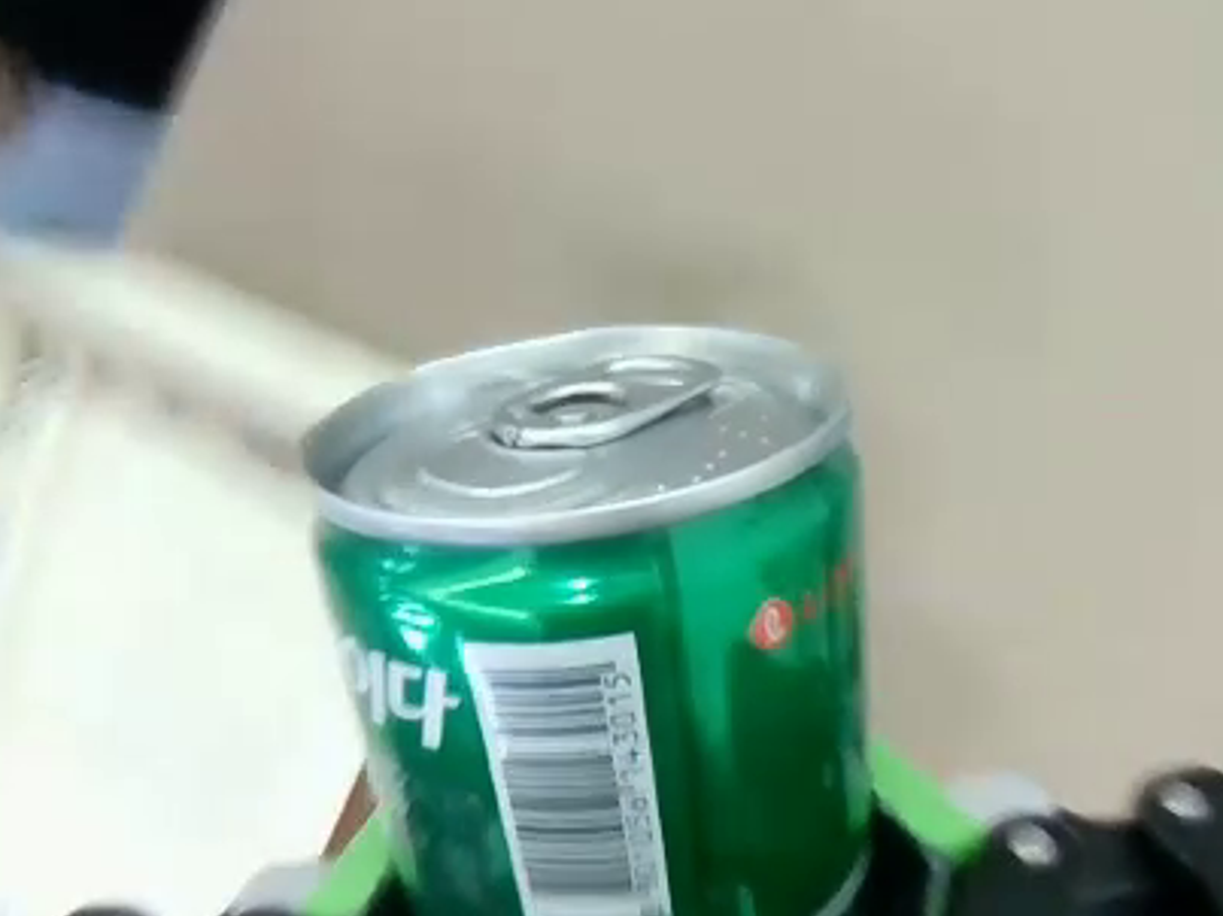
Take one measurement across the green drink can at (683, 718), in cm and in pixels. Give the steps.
True span: about 4.9 cm
Edge pixels: (368, 735), (862, 709)
Span in the image = sqrt((862 - 368)^2 + (735 - 709)^2) = 495 px
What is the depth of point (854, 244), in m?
0.459
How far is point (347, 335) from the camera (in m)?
0.491
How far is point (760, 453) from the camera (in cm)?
9.6
